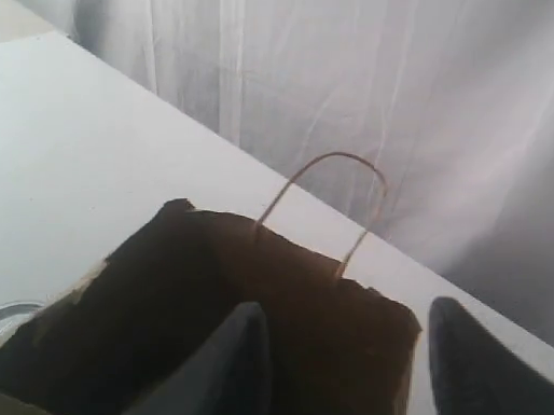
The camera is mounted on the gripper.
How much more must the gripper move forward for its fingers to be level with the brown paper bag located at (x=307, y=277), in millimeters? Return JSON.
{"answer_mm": 217}
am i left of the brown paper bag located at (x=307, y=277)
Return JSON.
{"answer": false}
